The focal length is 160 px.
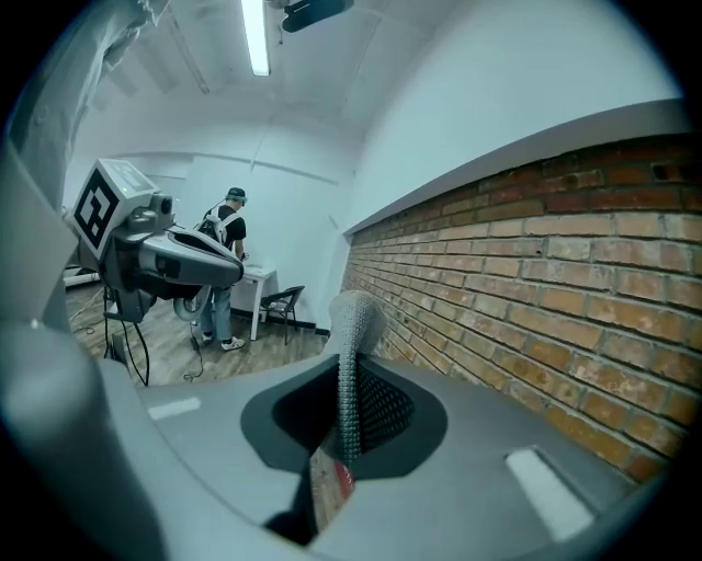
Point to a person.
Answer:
(235, 228)

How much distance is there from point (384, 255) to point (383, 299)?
31.6cm

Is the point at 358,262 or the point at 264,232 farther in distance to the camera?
the point at 264,232

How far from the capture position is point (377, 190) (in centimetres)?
111.1

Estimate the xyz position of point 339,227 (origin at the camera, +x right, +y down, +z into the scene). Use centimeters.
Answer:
(-16.4, -65.2, 221.0)

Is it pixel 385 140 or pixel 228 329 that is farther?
pixel 228 329

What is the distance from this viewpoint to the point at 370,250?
1.45 meters

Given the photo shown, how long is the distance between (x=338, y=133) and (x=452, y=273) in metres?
2.69

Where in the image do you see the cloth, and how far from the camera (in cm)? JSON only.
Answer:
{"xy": [348, 362], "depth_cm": 9.4}

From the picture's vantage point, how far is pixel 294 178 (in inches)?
79.59

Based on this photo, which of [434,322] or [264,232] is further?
[264,232]

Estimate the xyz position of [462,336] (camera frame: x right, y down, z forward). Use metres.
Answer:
(0.354, 0.199, 0.454)

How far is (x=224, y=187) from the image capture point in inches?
71.84

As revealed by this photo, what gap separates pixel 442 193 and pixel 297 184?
198.6cm

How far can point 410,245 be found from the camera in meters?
0.86

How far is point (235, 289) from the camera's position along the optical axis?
6.564 feet

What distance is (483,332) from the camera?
1.284ft

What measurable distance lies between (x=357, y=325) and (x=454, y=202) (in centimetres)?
72.8

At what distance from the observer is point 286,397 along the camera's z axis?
0.06m
